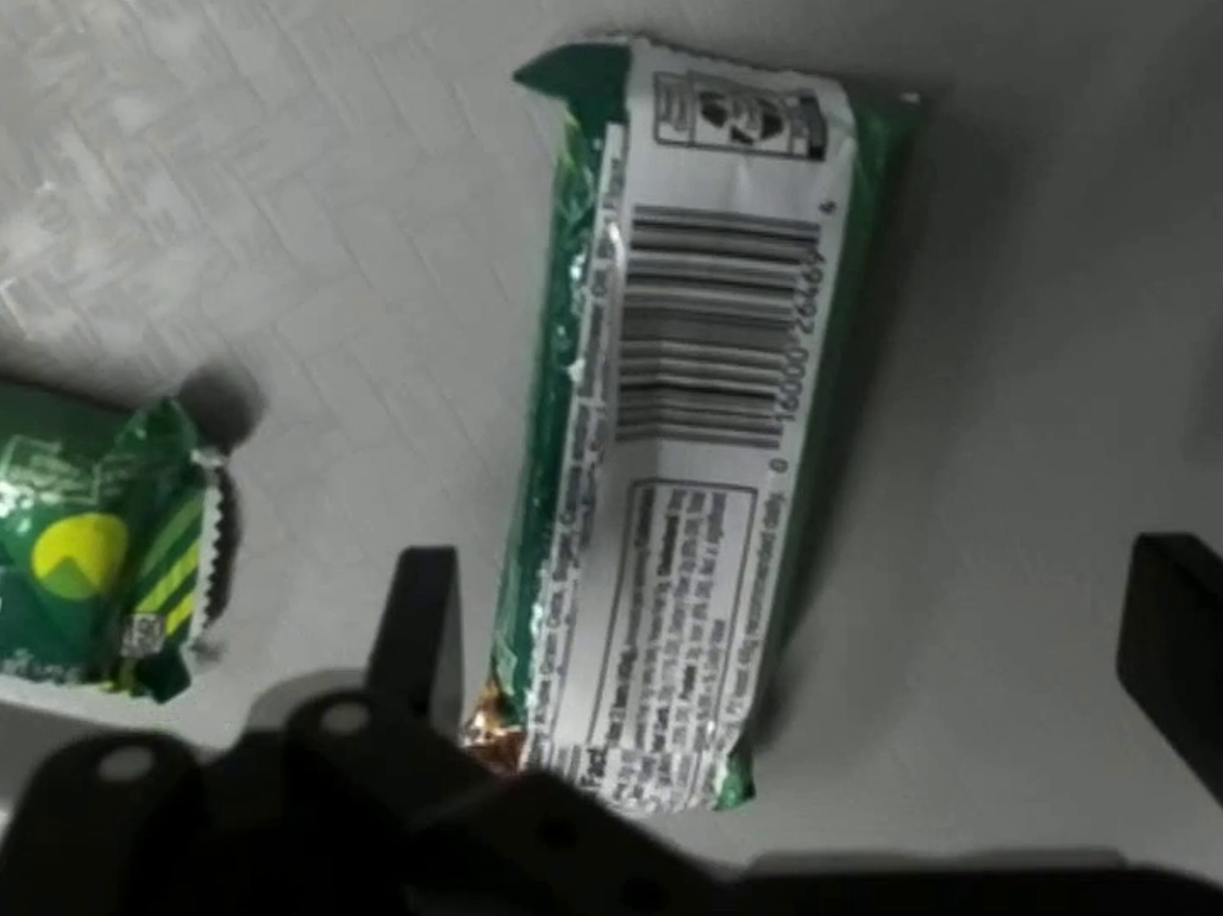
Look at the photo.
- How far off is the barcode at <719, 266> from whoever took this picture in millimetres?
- 162 mm.
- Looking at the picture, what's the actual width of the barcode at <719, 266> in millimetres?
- 24 mm.
